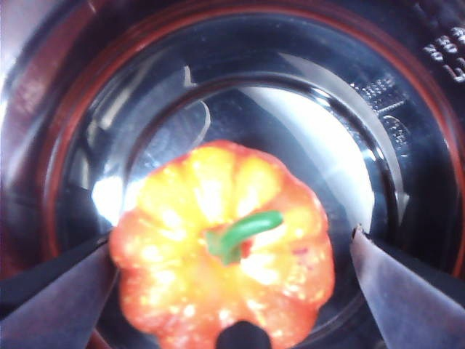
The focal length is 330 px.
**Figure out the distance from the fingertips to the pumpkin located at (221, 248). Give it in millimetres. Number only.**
47

